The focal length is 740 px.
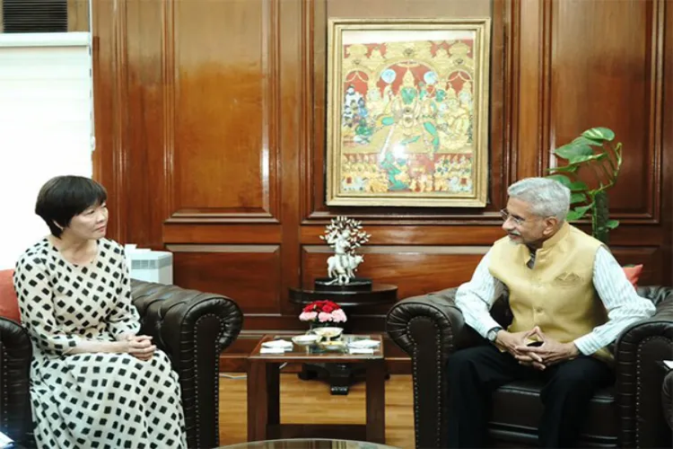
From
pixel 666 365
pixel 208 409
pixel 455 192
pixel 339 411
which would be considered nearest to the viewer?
pixel 666 365

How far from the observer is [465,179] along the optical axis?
4.69 m

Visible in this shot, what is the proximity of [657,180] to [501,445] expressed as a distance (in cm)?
269

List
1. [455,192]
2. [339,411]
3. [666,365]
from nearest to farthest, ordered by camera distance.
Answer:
[666,365] < [339,411] < [455,192]

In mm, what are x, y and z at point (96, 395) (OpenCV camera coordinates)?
(-755, 538, 2336)

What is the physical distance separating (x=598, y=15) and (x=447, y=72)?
1005 millimetres

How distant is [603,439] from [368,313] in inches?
93.7

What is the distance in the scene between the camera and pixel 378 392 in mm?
2951

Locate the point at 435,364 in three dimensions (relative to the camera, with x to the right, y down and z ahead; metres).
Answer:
(0.37, 0.51, 2.74)

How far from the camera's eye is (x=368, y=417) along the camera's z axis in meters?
2.97

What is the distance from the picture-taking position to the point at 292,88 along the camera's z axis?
4.75m

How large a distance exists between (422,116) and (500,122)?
497 mm

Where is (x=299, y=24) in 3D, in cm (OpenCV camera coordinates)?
(-24, -127, 473)

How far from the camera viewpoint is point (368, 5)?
4719 mm

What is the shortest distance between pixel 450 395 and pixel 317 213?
227 centimetres

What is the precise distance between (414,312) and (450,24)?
8.16 ft

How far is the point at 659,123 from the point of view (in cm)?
459

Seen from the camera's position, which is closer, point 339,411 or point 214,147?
point 339,411

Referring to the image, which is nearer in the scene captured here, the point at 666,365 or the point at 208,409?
the point at 666,365

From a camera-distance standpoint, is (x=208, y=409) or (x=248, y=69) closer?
(x=208, y=409)

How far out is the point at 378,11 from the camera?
4715mm

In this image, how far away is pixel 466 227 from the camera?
471cm

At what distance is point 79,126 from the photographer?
498 cm
